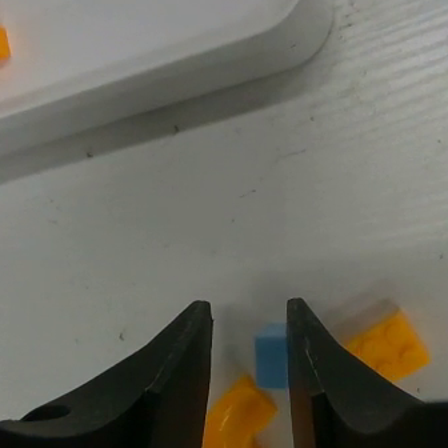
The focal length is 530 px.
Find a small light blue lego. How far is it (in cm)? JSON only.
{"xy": [271, 342], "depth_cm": 16.0}
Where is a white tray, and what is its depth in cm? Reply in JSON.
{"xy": [128, 15], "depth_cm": 16.6}
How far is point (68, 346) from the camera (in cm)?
18.9
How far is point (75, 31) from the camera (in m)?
0.172
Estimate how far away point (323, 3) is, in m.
0.135
